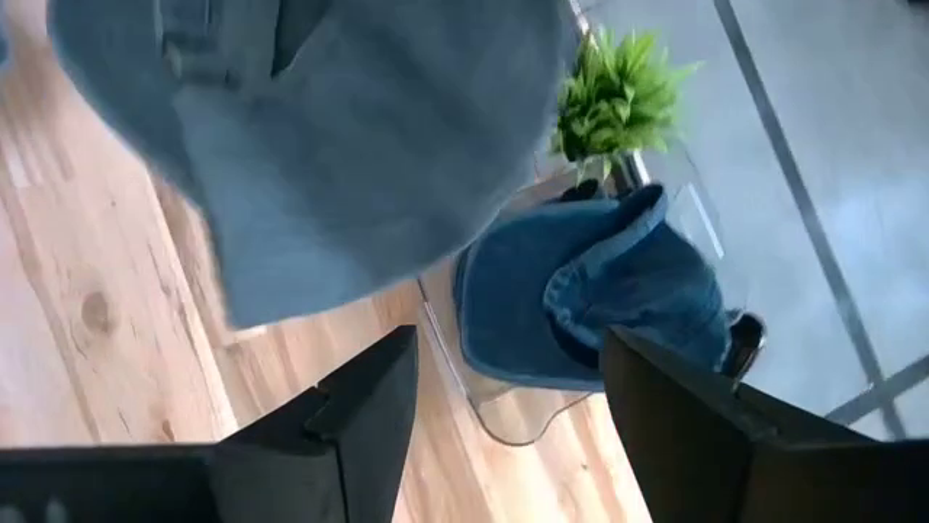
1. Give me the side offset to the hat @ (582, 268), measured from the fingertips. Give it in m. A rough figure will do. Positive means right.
0.08
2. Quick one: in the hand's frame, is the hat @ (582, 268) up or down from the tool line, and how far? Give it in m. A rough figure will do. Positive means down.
0.08
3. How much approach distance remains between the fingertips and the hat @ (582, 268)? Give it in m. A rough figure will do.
0.26
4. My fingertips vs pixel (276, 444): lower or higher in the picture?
higher
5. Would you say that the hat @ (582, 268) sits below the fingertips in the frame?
no
